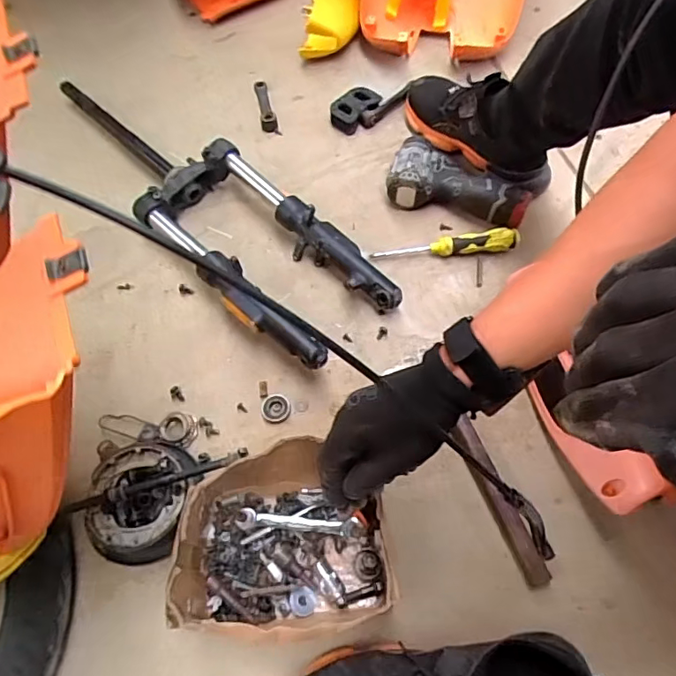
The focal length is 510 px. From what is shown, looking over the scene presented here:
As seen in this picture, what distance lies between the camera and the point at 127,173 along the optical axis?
81.2cm

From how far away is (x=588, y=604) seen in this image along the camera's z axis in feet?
1.683

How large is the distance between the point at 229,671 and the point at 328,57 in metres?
0.957

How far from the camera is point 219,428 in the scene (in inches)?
24.08

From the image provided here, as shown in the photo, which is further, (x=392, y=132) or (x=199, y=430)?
(x=392, y=132)

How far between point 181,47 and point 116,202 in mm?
402

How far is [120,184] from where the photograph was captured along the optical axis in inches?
31.84

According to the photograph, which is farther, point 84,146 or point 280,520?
point 84,146

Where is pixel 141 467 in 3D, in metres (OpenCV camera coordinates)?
(-0.211, 0.139, 0.545)

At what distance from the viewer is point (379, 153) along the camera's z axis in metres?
0.825

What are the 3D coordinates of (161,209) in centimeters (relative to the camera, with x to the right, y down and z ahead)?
(-24.9, -18.2, 71.8)

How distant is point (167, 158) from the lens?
2.750 ft

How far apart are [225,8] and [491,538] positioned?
3.505 feet

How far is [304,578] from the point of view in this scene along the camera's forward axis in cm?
52.1

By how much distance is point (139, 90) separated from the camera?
0.913 metres

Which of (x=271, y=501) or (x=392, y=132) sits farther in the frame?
(x=392, y=132)

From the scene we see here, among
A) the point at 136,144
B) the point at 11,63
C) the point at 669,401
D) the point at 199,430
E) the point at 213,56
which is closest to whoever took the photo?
the point at 669,401

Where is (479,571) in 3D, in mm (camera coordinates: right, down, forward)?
(150, 246, 536)

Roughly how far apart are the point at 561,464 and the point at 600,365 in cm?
45.7

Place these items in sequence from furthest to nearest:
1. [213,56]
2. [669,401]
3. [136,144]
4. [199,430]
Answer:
1. [213,56]
2. [136,144]
3. [199,430]
4. [669,401]

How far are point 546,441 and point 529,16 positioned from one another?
87.3cm

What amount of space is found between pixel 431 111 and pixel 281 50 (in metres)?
0.323

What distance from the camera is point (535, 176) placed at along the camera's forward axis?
0.731 m
